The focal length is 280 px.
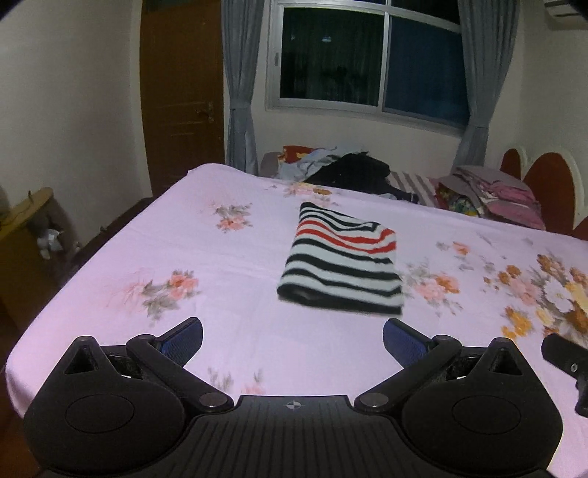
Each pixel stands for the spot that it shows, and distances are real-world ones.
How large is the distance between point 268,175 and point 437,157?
1.380m

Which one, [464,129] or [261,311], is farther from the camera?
[464,129]

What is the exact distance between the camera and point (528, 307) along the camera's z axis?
0.452 meters

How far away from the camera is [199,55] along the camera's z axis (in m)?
1.711

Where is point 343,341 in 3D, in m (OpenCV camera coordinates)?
(0.075, 0.133, 0.402)

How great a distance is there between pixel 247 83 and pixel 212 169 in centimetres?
133.1

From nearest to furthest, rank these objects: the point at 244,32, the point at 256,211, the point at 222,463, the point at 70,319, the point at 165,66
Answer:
the point at 222,463 < the point at 70,319 < the point at 256,211 < the point at 244,32 < the point at 165,66

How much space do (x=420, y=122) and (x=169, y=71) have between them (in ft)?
7.043

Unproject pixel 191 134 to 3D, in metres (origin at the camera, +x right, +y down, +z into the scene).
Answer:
(-0.901, -1.050, 2.118)

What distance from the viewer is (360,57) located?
1670mm

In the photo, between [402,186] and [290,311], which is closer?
[290,311]

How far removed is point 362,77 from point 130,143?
7.125ft

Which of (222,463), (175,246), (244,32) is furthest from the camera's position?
(244,32)

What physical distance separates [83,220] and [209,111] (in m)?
1.416

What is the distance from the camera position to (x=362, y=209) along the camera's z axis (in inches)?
30.00

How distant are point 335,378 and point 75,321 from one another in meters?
0.447

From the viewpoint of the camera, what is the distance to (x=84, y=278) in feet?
1.452

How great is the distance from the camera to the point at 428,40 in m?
1.460

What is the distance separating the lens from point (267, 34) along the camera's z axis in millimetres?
1612

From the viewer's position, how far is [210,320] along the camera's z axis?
417mm

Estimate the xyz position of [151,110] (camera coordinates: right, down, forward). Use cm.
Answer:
(-131.3, -132.5, 202.4)

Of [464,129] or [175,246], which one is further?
[464,129]

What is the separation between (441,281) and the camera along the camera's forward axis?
0.534m
